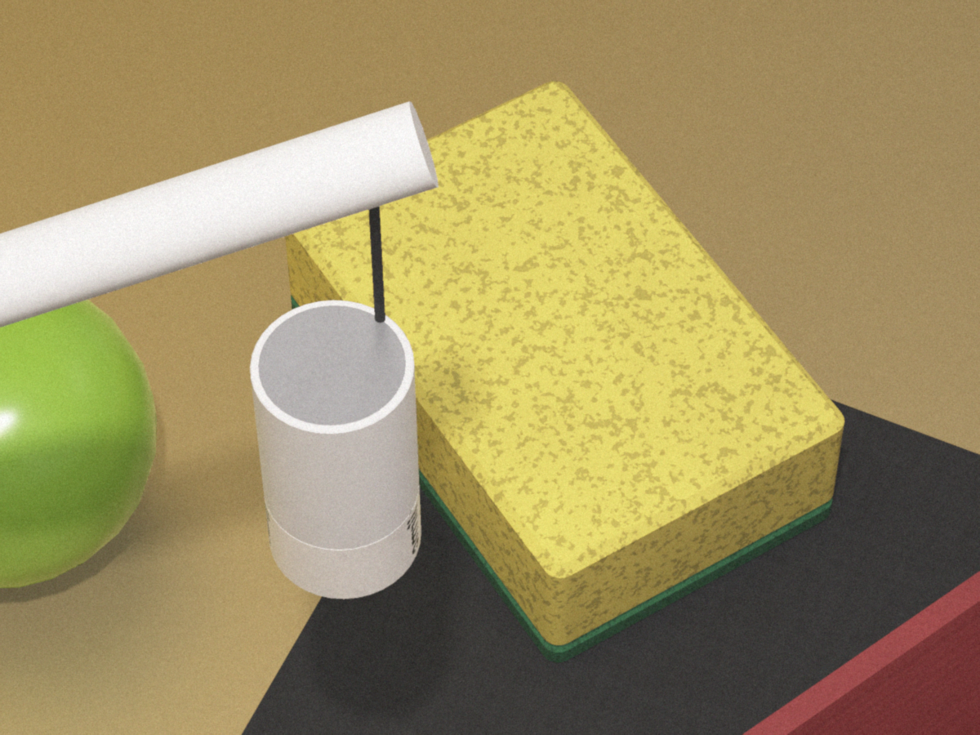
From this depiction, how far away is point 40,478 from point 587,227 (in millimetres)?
132

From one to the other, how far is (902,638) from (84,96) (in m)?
0.269

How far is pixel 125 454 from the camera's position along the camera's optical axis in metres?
0.643

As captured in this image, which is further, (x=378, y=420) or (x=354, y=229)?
(x=354, y=229)

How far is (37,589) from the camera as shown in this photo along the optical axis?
0.672 meters

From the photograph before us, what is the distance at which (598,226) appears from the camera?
68.2 centimetres

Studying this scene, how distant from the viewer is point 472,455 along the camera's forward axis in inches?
25.51

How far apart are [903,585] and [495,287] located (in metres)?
0.107

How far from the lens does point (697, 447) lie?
0.649 metres

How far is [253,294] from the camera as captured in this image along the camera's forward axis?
71.7cm

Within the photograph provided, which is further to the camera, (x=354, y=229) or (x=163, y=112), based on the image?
(x=163, y=112)

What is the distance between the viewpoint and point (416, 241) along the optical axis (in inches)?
26.76

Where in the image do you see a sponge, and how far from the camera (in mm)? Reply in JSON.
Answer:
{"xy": [581, 375], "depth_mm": 659}

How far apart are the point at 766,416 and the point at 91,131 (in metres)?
0.188

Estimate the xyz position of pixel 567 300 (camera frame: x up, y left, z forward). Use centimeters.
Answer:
(1.4, -1.6, 67.0)

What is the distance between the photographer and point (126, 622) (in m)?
0.667

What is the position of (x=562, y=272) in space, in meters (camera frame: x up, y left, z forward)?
(0.020, -0.015, 0.675)

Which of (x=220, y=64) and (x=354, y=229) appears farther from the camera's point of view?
(x=220, y=64)
